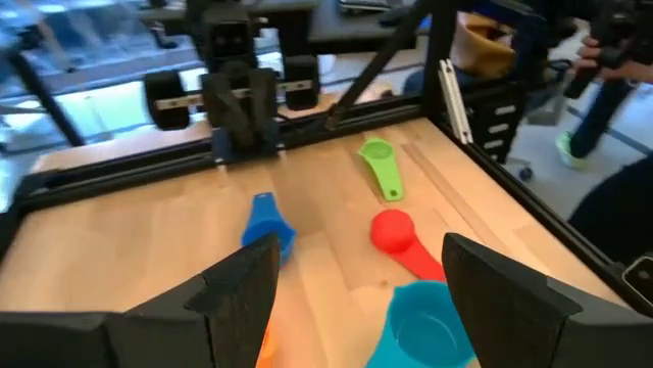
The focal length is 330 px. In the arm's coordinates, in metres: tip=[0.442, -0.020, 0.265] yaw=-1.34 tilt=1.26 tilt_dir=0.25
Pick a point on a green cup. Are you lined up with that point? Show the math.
Green cup: at (380, 163)
Spot straight below the gripper: below the picture
Error right in the picture ≈ 0.056 m
Error up in the picture ≈ 0.371 m
Picture right, in the arm's axes = (cos(yaw), sin(yaw)) = (cos(-1.34), sin(-1.34)) = (0.229, -0.973)
Picture up, in the arm's axes = (-sin(yaw), cos(yaw)) = (0.973, 0.229)
Move = error right * picture right + error up * picture up = 0.056 * (0.229, -0.973) + 0.371 * (0.973, 0.229) = (0.374, 0.030) m
New position = tip + move = (0.442, -0.020) + (0.374, 0.030) = (0.816, 0.010) m
Distance to move = sqrt(0.374^2 + 0.030^2) = 0.375 m
Lined up (within 0.02 m)? 0.375 >= 0.02, so no
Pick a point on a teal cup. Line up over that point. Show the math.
Teal cup: at (419, 326)
Spot straight below the gripper: below the picture
Error right in the picture ≈ 0.070 m
Error up in the picture ≈ 0.116 m
Picture right, in the arm's axes = (cos(yaw), sin(yaw)) = (cos(-1.34), sin(-1.34)) = (0.229, -0.973)
Picture up, in the arm's axes = (-sin(yaw), cos(yaw)) = (0.973, 0.229)
Move = error right * picture right + error up * picture up = 0.070 * (0.229, -0.973) + 0.116 * (0.973, 0.229) = (0.129, -0.042) m
New position = tip + move = (0.442, -0.020) + (0.129, -0.042) = (0.571, -0.062) m
Distance to move = sqrt(0.129^2 + (-0.042)^2) = 0.136 m
Lined up already (within 0.02 m)? 0.136 >= 0.02, so no
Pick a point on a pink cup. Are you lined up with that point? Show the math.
Pink cup: at (396, 234)
Spot straight below the gripper: below the picture
Error right in the picture ≈ 0.060 m
Error up in the picture ≈ 0.223 m
Picture right, in the arm's axes = (cos(yaw), sin(yaw)) = (cos(-1.34), sin(-1.34)) = (0.229, -0.973)
Picture up, in the arm's axes = (-sin(yaw), cos(yaw)) = (0.973, 0.229)
Move = error right * picture right + error up * picture up = 0.060 * (0.229, -0.973) + 0.223 * (0.973, 0.229) = (0.231, -0.007) m
New position = tip + move = (0.442, -0.020) + (0.231, -0.007) = (0.673, -0.027) m
Distance to move = sqrt(0.231^2 + (-0.007)^2) = 0.231 m
Lined up (within 0.02 m)? 0.231 >= 0.02, so no
